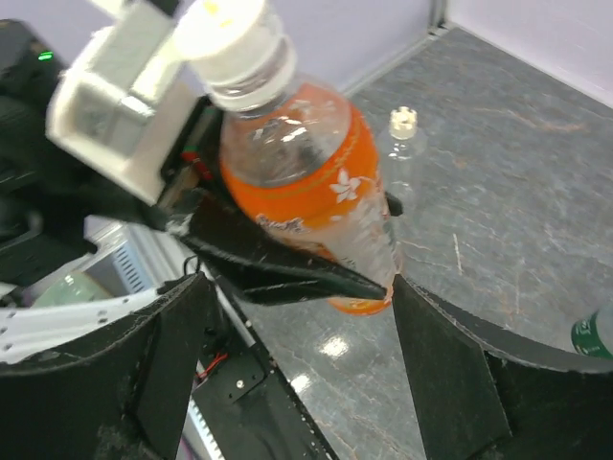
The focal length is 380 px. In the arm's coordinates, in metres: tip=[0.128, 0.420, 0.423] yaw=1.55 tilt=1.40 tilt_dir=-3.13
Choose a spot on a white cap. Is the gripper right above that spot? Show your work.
White cap: pixel (231, 33)
Spot straight below the gripper: (358, 398)
Error right in the image ≈ -0.003 m
Error up in the image ≈ 0.040 m
Image right, in the arm's axes = (cos(yaw), sin(yaw)) = (cos(1.55), sin(1.55)) = (0.021, 1.000)
Image up, in the arm's axes = (-sin(yaw), cos(yaw)) = (-1.000, 0.021)
Move = error right × image right + error up × image up = -0.003 × (0.021, 1.000) + 0.040 × (-1.000, 0.021) = (-0.040, -0.002) m
Target = tip + move = (0.128, 0.420) + (-0.040, -0.002) = (0.088, 0.418) m
Length of the move = √((-0.040)² + (-0.002)²) = 0.040 m
Lined up (within 0.02 m)? 0.040 ≥ 0.02, so no
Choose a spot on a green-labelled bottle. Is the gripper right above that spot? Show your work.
Green-labelled bottle: pixel (596, 335)
Spot straight below the gripper: (358, 398)
Error right in the image ≈ 0.257 m
Error up in the image ≈ 0.041 m
Image right, in the arm's axes = (cos(yaw), sin(yaw)) = (cos(1.55), sin(1.55)) = (0.021, 1.000)
Image up, in the arm's axes = (-sin(yaw), cos(yaw)) = (-1.000, 0.021)
Move = error right × image right + error up × image up = 0.257 × (0.021, 1.000) + 0.041 × (-1.000, 0.021) = (-0.036, 0.258) m
Target = tip + move = (0.128, 0.420) + (-0.036, 0.258) = (0.092, 0.678) m
Length of the move = √((-0.036)² + 0.258²) = 0.260 m
Lined up (within 0.02 m)? 0.260 ≥ 0.02, so no
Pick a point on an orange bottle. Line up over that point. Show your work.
Orange bottle: pixel (306, 163)
Spot straight below the gripper: (358, 398)
Error right in the image ≈ 0.009 m, after correcting for the viewing angle (in raw pixels, the point is left of the landing spot)
Error up in the image ≈ 0.030 m
Image right, in the arm's axes = (cos(yaw), sin(yaw)) = (cos(1.55), sin(1.55)) = (0.021, 1.000)
Image up, in the arm's axes = (-sin(yaw), cos(yaw)) = (-1.000, 0.021)
Move = error right × image right + error up × image up = 0.009 × (0.021, 1.000) + 0.030 × (-1.000, 0.021) = (-0.030, 0.010) m
Target = tip + move = (0.128, 0.420) + (-0.030, 0.010) = (0.098, 0.430) m
Length of the move = √((-0.030)² + 0.010²) = 0.032 m
Already lined up (within 0.02 m)? 0.032 ≥ 0.02, so no
